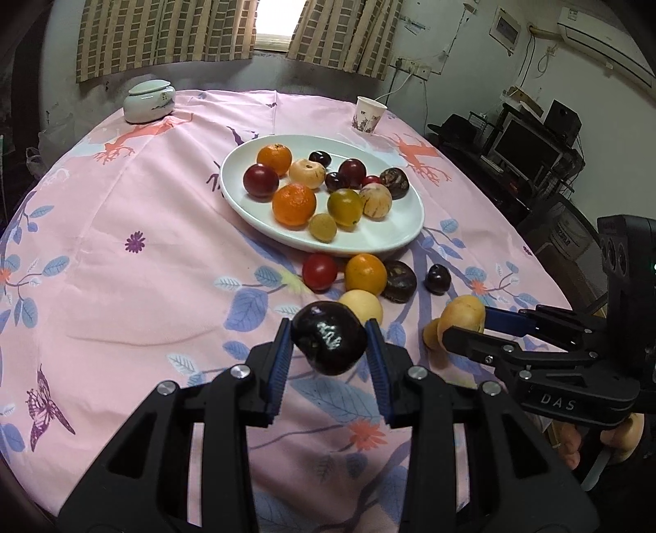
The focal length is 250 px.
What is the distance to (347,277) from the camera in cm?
20.6

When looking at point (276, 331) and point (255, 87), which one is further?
point (255, 87)

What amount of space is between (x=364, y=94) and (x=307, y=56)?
38.3cm

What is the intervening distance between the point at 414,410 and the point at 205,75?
4.331 ft

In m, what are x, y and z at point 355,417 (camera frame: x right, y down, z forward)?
(0.019, 0.109, 0.150)

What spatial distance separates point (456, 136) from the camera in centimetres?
111.6

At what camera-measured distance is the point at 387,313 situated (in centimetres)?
22.2

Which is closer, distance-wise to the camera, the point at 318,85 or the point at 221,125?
the point at 221,125

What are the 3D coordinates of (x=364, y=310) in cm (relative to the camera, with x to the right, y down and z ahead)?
(2.6, 3.6, 17.9)

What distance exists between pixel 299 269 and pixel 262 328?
0.070m

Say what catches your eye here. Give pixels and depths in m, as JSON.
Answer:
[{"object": "dark purple fruit", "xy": [328, 343], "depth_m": 0.102}, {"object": "monitor", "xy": [526, 152], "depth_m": 1.042}, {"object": "small yellow fruit", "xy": [430, 333], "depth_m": 0.199}]

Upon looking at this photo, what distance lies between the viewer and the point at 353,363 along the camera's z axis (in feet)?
0.352

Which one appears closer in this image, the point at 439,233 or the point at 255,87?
the point at 439,233

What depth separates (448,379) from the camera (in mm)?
186

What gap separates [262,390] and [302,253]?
0.601ft

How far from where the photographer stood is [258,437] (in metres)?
0.125

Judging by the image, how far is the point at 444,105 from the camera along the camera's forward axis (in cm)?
119.0

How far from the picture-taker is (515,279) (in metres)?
0.300
